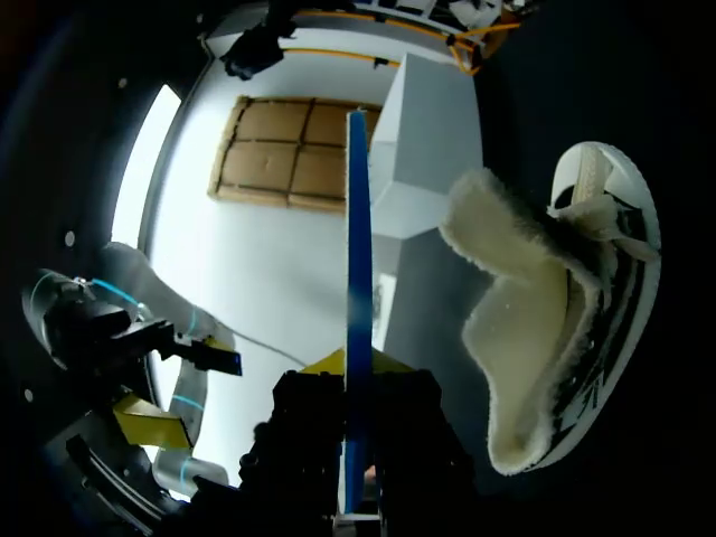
Q1. Straight-line distance, the surface at <286, 66> to the surface at <283, 165>? [m]
A1. roughly 1.10m

Q2. Say the depth of the surface at <283, 165>. [m]
A2. 1.35m from the camera.

Q3. How far away does the surface at <286, 66> sit from the point where this was shot? [m]
A3. The depth is 1.45m.

Q4. the depth at the surface at <300, 229>? [m]
A4. The surface at <300, 229> sits about 1.50m away.

Q5. What's the range from the camera to the surface at <326, 161>? [m]
A5. 1.36m from the camera.

Q6. Give me the depth of the surface at <190, 257>. [m]
A6. The surface at <190, 257> sits about 1.45m away.

Q7. Checking: how far is the surface at <285, 198> from my camera right now? [m]
A7. Estimated at 1.36m.

